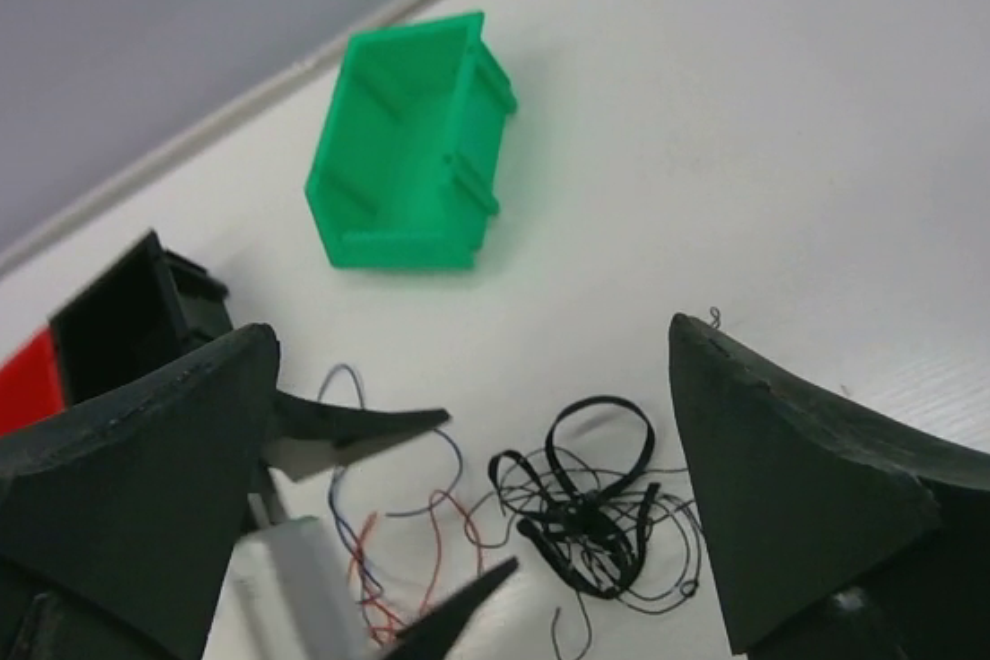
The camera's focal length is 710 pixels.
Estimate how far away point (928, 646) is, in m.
0.065
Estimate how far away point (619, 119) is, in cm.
51.3
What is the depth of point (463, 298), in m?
0.509
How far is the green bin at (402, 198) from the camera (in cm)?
52.0
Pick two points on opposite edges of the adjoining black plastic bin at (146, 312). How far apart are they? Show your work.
Real size ≈ 13.0 cm
Edge pixels: (56, 351), (207, 272)
Size in the image = √((207 - 56)² + (351 - 272)²) = 170 px
